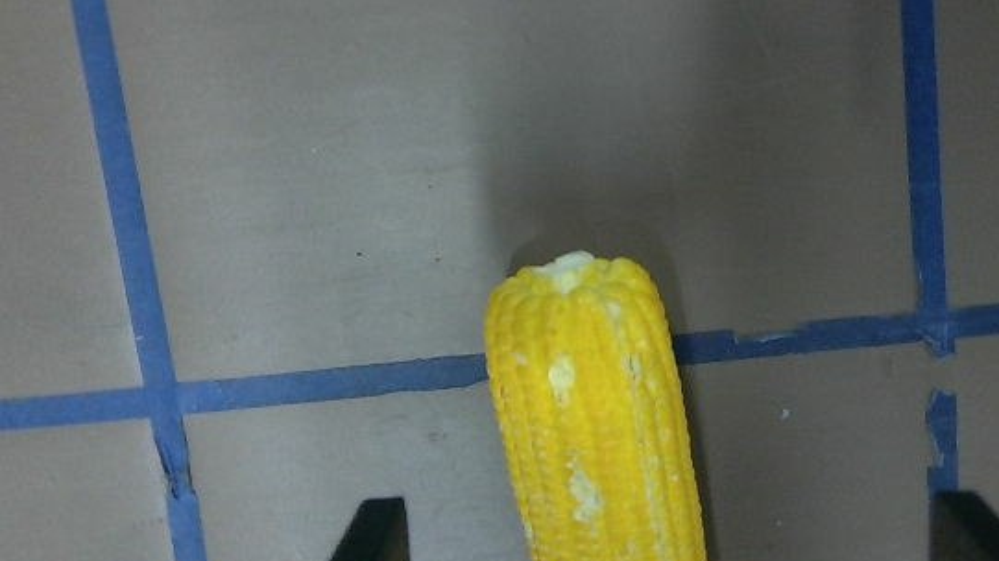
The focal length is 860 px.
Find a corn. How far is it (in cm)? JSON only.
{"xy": [584, 384], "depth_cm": 21.3}
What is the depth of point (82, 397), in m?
0.260
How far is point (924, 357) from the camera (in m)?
0.268
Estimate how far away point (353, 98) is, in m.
0.250
